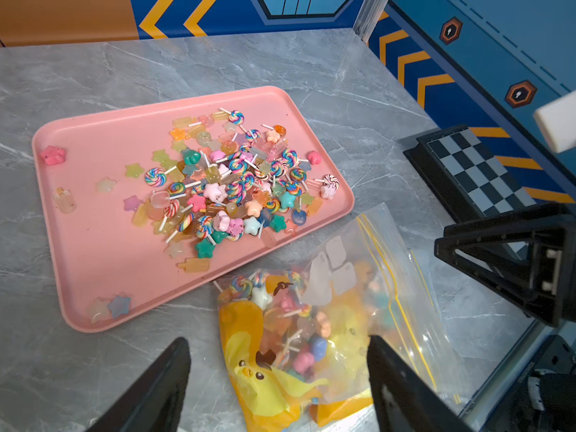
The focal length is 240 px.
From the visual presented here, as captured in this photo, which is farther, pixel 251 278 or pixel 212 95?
pixel 212 95

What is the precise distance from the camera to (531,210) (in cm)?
20.2

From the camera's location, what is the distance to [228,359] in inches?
8.59

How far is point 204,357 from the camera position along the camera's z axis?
247 mm

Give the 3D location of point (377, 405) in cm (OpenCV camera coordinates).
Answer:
(3.2, 6.5, 9.1)

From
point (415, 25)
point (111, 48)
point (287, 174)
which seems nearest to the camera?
point (287, 174)

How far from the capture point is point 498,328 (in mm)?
360

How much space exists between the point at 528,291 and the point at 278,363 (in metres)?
0.193

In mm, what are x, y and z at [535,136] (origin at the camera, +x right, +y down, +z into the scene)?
(481, -144, 486)

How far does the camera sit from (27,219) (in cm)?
25.8

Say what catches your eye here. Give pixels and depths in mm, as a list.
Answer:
- pink tray (90,238): 263 mm
- chessboard (476,176): 443 mm

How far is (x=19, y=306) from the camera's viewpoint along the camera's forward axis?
224mm

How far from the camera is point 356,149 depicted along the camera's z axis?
0.451 meters

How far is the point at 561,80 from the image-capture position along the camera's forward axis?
43.6 cm

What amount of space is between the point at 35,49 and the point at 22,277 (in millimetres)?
353

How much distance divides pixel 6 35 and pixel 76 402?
517mm

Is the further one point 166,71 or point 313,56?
point 313,56

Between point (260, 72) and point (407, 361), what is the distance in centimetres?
49.1
